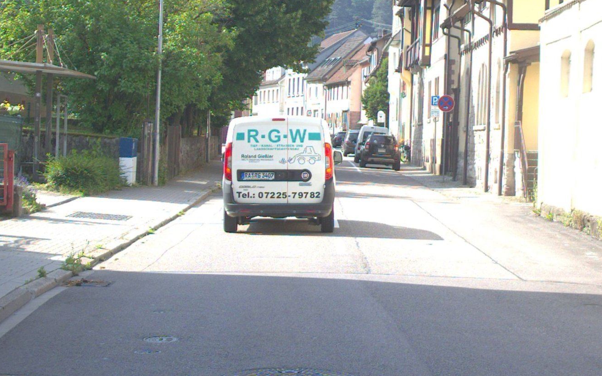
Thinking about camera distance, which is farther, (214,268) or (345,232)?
(345,232)

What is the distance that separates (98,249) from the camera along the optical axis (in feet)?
63.6

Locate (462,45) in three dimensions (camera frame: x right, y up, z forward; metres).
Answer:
(6.59, 5.74, 63.49)

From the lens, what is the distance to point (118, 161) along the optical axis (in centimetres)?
3501

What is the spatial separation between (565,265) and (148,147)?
20.3 meters

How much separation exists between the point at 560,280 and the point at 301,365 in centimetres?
766

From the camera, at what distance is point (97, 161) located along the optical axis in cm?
3431

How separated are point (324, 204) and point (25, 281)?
30.5ft

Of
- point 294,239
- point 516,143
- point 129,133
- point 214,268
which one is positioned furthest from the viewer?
point 516,143

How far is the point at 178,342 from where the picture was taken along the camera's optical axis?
11753 mm

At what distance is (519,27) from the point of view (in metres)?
42.1

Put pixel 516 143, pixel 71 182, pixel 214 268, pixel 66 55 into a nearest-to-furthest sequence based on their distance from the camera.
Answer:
1. pixel 214 268
2. pixel 71 182
3. pixel 66 55
4. pixel 516 143

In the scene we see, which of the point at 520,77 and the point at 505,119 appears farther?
the point at 505,119

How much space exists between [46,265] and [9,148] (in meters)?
8.83

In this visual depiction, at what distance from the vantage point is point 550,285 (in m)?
17.0

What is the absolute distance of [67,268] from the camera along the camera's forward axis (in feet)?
54.5

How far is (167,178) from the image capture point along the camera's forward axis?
3998 centimetres

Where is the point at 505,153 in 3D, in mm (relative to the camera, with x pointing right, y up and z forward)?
(5929, 993, 45297)

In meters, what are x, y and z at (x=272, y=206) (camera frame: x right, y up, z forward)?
(-0.43, -0.28, 23.71)

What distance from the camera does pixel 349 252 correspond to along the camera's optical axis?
2055 centimetres

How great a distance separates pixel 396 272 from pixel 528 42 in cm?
2509

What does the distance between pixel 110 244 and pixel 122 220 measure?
535 cm
